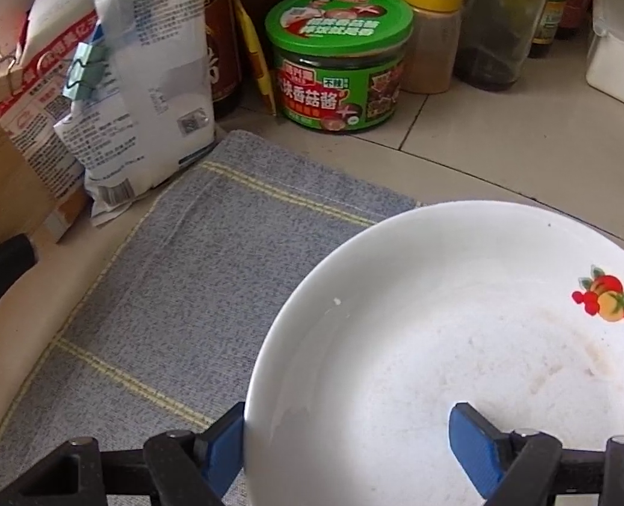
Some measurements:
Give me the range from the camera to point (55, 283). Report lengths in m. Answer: 0.261 meters
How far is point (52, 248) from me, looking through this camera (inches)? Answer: 10.9 inches
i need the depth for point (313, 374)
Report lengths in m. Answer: 0.151 meters
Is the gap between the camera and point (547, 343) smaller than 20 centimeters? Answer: yes
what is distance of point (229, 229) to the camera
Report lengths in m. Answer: 0.276 meters
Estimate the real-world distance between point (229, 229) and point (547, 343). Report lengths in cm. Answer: 19.3 centimeters
